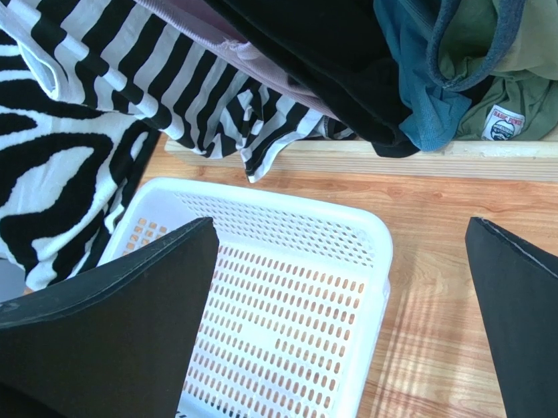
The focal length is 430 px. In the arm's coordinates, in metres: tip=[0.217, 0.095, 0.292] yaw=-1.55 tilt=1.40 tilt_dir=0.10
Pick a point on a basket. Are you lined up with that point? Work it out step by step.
Basket: at (298, 296)
Where the gripper would land if lowered straight down: (488, 336)
Error right in the picture ≈ -0.194 m
Error up in the picture ≈ 0.055 m
Picture right, in the arm's axes = (cos(yaw), sin(yaw)) = (cos(-1.55), sin(-1.55)) = (0.021, -1.000)
Picture up, in the arm's axes = (-sin(yaw), cos(yaw)) = (1.000, 0.021)
Move = error right × picture right + error up × picture up = -0.194 × (0.021, -1.000) + 0.055 × (1.000, 0.021) = (0.051, 0.195) m
Target = tip + move = (0.217, 0.095) + (0.051, 0.195) = (0.268, 0.290) m
Distance to move = √(0.051² + 0.195²) = 0.202 m
Lined up (within 0.02 m)? 0.202 ≥ 0.02, so no
